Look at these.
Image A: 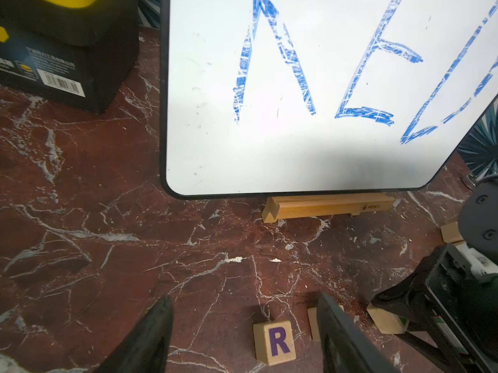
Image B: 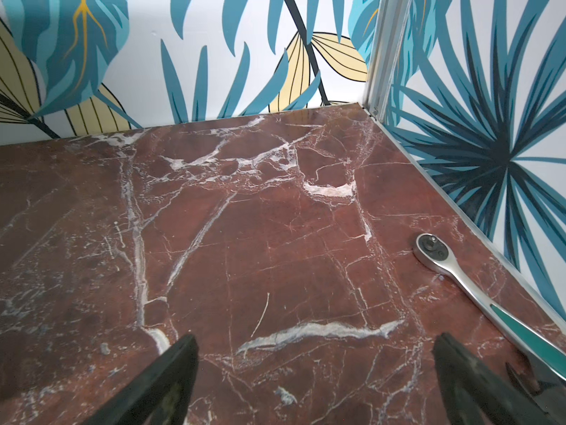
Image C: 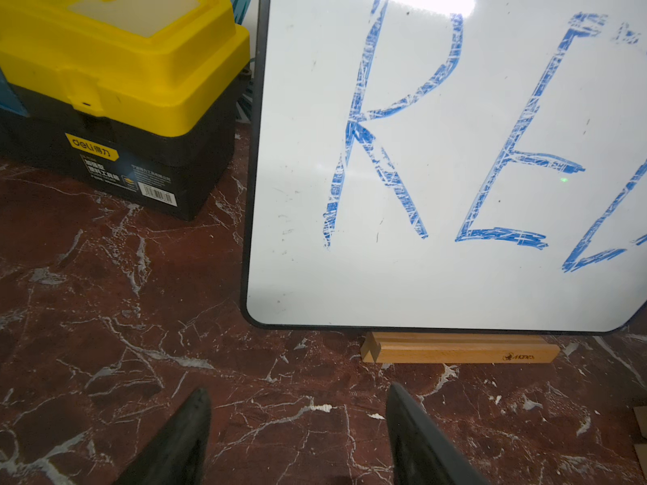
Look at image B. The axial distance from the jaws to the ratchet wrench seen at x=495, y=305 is 8.2 cm.
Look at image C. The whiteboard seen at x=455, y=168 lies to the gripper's right.
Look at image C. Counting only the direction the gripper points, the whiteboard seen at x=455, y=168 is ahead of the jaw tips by 12.5 cm.
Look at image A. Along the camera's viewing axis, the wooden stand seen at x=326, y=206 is 25.7 cm out.
